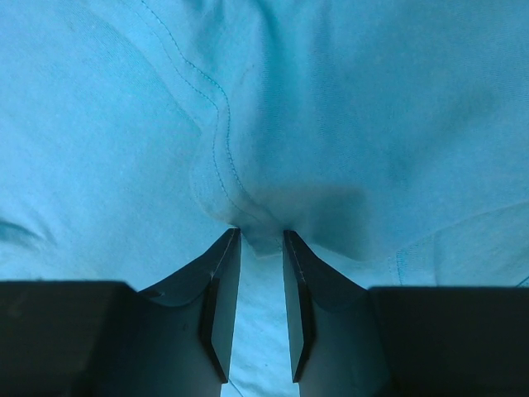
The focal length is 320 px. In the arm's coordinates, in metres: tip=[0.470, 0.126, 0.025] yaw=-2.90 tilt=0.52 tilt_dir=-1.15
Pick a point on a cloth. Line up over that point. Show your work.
Cloth: pixel (359, 124)
Going straight down, the gripper lands at: (260, 234)
Error right in the picture: about 0.039 m
Error up in the picture: about 0.051 m
Picture right, in the arm's axes = (cos(yaw), sin(yaw)) = (cos(-2.90), sin(-2.90)) = (-0.971, -0.239)
Picture up, in the arm's axes = (-sin(yaw), cos(yaw)) = (0.239, -0.971)
Move = error right * picture right + error up * picture up = 0.039 * (-0.971, -0.239) + 0.051 * (0.239, -0.971) = (-0.026, -0.059) m
Goal = tip + move = (0.470, 0.126) + (-0.026, -0.059) = (0.444, 0.067) m
Length of the move = sqrt((-0.026)^2 + (-0.059)^2) = 0.064 m
Lined up to begin with (within 0.02 m)? 0.064 >= 0.02, so no
